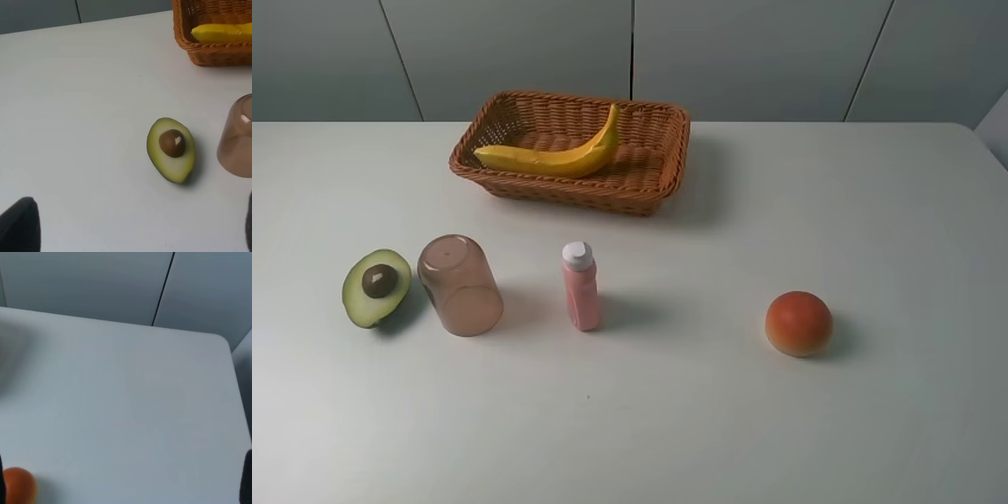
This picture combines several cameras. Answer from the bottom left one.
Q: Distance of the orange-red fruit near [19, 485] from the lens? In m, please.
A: 0.419
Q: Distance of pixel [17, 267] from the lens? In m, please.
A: 0.729
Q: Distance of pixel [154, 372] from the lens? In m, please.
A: 0.639
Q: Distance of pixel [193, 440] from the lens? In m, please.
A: 0.565
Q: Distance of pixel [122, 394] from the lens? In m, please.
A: 0.597
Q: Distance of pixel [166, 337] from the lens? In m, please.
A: 0.700
